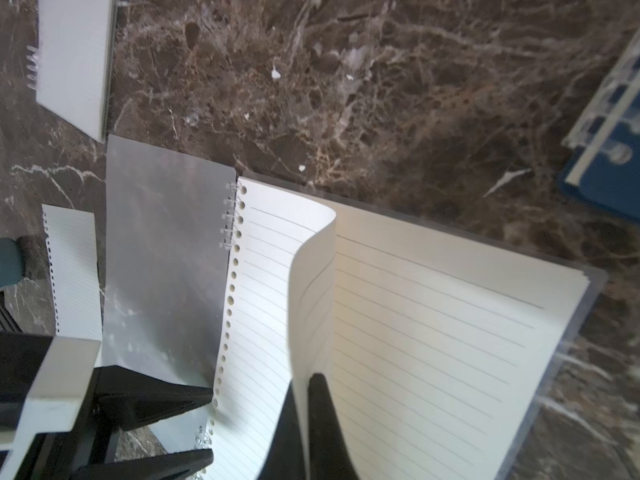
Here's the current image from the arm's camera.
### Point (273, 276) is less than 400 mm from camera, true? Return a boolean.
true

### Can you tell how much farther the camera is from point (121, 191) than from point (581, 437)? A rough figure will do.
Point (121, 191) is farther by 140 mm.

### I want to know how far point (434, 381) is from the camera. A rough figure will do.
142 mm, roughly.

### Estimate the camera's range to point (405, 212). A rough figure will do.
It's 139 mm away.

